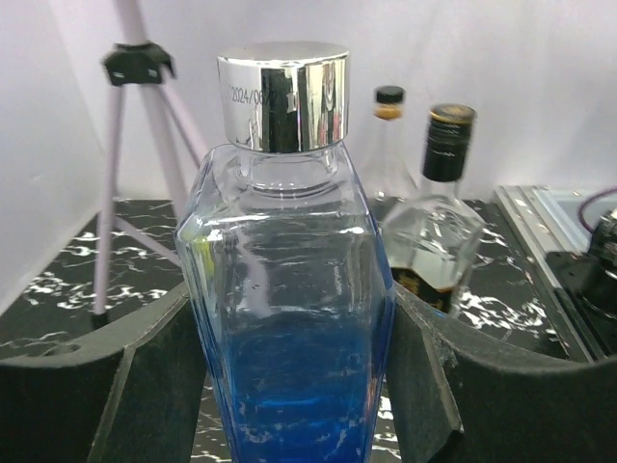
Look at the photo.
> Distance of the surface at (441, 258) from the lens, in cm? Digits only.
27
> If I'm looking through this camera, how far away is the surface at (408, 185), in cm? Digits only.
41
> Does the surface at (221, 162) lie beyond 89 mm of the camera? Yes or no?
yes
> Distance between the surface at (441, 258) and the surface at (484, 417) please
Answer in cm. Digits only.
22
